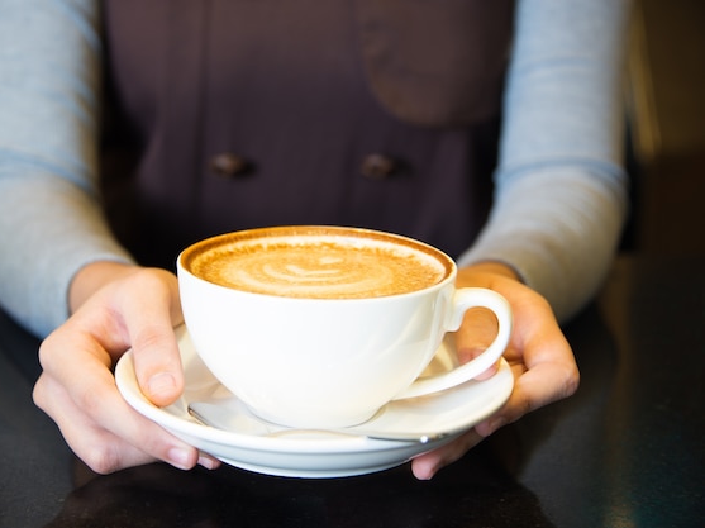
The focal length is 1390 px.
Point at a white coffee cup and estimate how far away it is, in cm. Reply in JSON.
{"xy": [324, 331], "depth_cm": 52.3}
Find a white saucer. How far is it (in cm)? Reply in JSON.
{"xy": [318, 445], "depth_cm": 51.4}
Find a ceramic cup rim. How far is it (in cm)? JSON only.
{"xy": [320, 232], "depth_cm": 61.4}
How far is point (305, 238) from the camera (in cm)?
61.0
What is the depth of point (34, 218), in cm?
79.6
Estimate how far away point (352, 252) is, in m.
0.601
